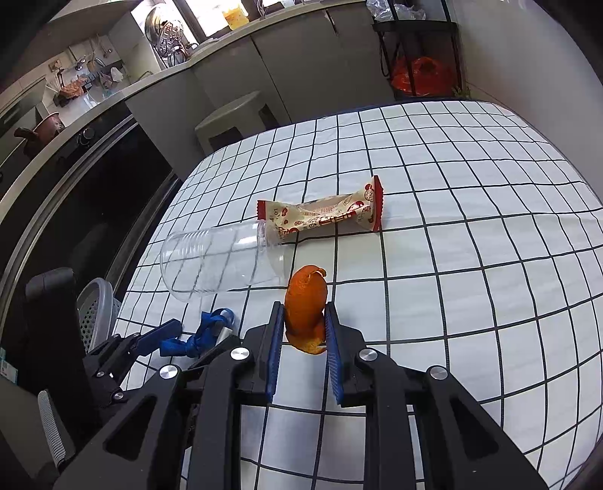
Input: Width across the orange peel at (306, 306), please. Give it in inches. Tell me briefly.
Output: The orange peel at (306, 306) is approximately 0.8 inches in width.
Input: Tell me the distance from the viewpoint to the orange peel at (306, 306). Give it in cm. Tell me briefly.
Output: From the lens, the orange peel at (306, 306) is about 11.3 centimetres away.
